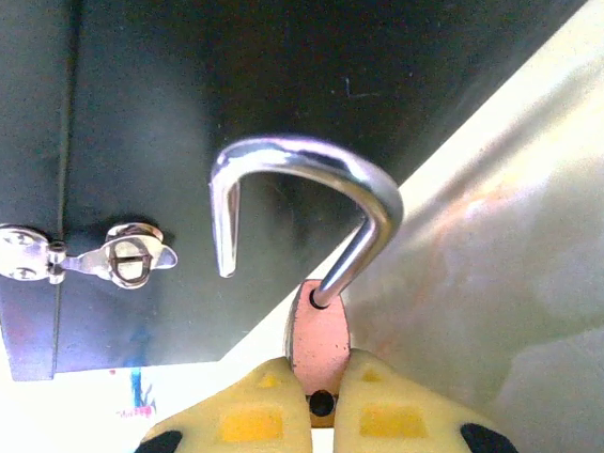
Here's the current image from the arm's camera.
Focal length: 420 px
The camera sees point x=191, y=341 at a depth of 18 centimetres.
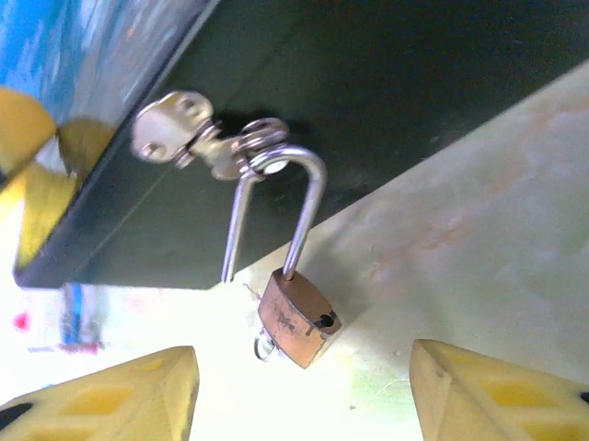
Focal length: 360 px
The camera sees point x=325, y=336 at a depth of 12 centimetres.
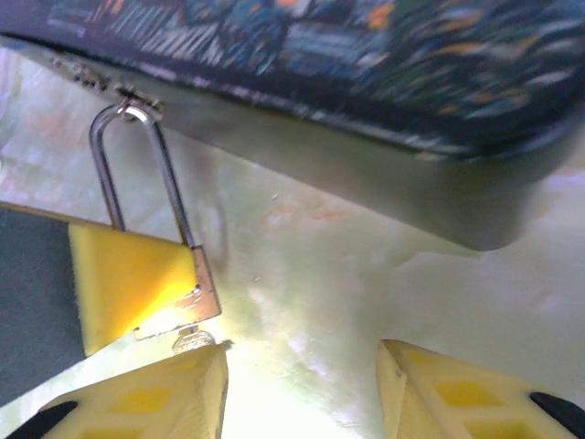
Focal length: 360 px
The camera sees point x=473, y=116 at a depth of 4 centimetres.
